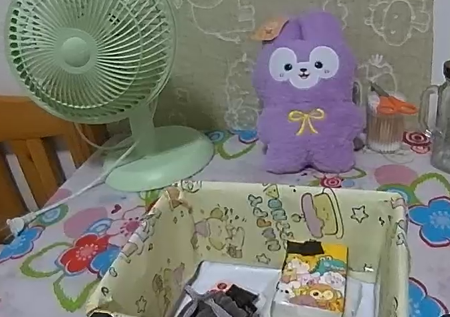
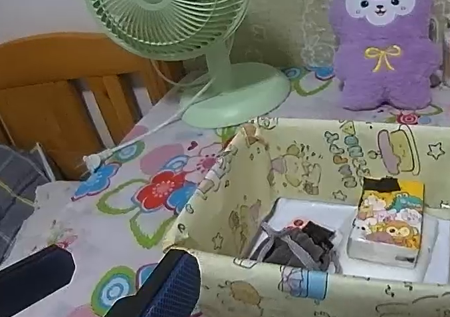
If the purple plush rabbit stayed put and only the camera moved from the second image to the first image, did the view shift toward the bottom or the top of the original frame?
the top
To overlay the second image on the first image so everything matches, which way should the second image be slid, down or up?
down
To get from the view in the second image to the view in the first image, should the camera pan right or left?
right
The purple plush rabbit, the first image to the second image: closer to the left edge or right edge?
right edge
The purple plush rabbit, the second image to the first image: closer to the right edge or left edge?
left edge
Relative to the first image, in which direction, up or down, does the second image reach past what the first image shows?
down
